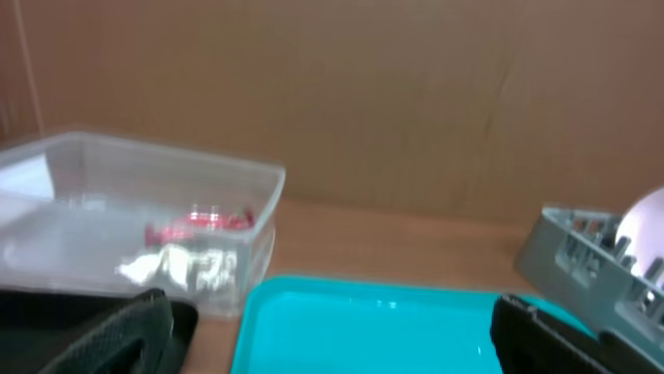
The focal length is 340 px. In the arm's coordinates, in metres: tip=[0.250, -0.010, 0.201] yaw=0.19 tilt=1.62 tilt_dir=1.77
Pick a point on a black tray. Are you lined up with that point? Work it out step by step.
Black tray: at (39, 316)
Going straight down, the gripper lands: below the picture
Gap right in the picture: about -0.227 m
Gap up in the picture: about 0.152 m
Picture right, in the arm's axes = (cos(yaw), sin(yaw)) = (cos(0.19), sin(0.19)) = (0.982, 0.189)
Picture up, in the arm's axes = (-sin(yaw), cos(yaw)) = (-0.189, 0.982)
Move = gap right * picture right + gap up * picture up = -0.227 * (0.982, 0.189) + 0.152 * (-0.189, 0.982) = (-0.252, 0.106) m
Target = tip + move = (0.250, -0.010) + (-0.252, 0.106) = (-0.002, 0.096) m
Length of the move = sqrt((-0.252)^2 + 0.106^2) = 0.273 m
Lined up (within 0.02 m)? 0.273 >= 0.02, so no
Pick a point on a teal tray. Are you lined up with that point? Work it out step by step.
Teal tray: at (326, 326)
Going straight down, the gripper lands: below the picture
Gap right in the picture: about 0.031 m
Gap up in the picture: about 0.200 m
Picture right, in the arm's axes = (cos(yaw), sin(yaw)) = (cos(0.19), sin(0.19)) = (0.982, 0.189)
Picture up, in the arm's axes = (-sin(yaw), cos(yaw)) = (-0.189, 0.982)
Move = gap right * picture right + gap up * picture up = 0.031 * (0.982, 0.189) + 0.200 * (-0.189, 0.982) = (-0.007, 0.202) m
Target = tip + move = (0.250, -0.010) + (-0.007, 0.202) = (0.243, 0.192) m
Length of the move = sqrt((-0.007)^2 + 0.202^2) = 0.202 m
Lined up (within 0.02 m)? 0.202 >= 0.02, so no
